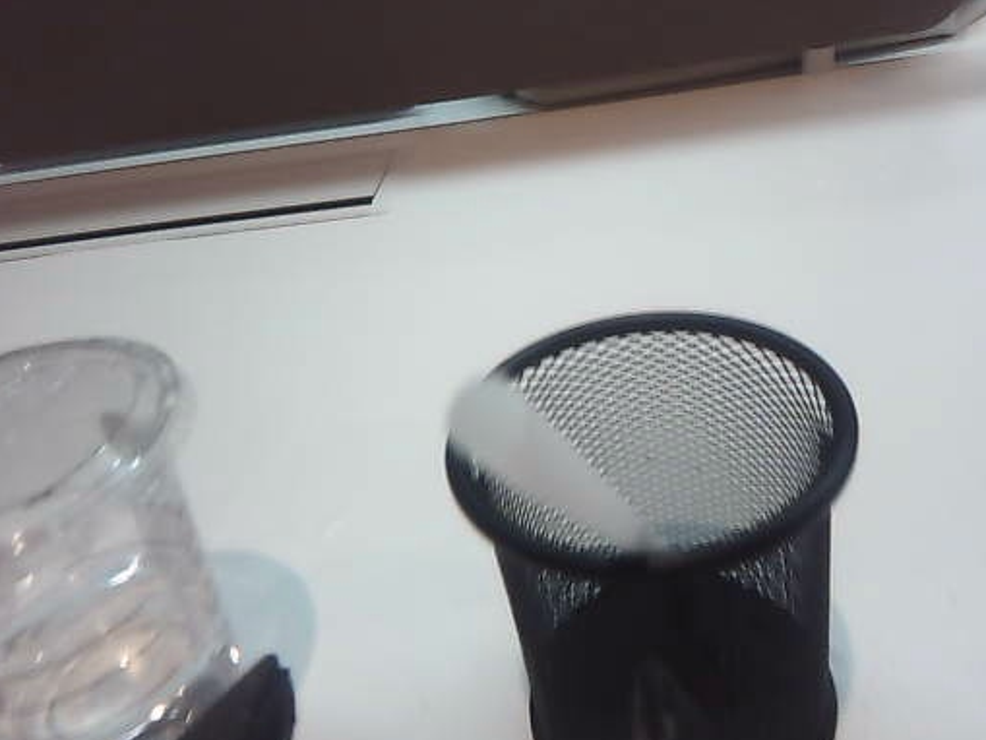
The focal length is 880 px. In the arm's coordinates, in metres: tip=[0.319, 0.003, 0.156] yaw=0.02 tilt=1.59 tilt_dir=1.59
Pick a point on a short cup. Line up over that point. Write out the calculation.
Short cup: at (64, 556)
Going straight down, the gripper lands: below the image
Offset right in the image ≈ -0.103 m
Offset up in the image ≈ 0.076 m
Image right, in the arm's axes = (cos(yaw), sin(yaw)) = (cos(0.02), sin(0.02)) = (1.000, 0.020)
Image up, in the arm's axes = (-sin(yaw), cos(yaw)) = (-0.020, 1.000)
Move = offset right · image right + offset up · image up = -0.103 · (1.000, 0.020) + 0.076 · (-0.020, 1.000) = (-0.105, 0.074) m
Goal = tip + move = (0.319, 0.003) + (-0.105, 0.074) = (0.214, 0.077) m
Length of the move = √((-0.105)² + 0.074²) = 0.128 m
Already lined up (within 0.02 m)? 0.128 ≥ 0.02, so no
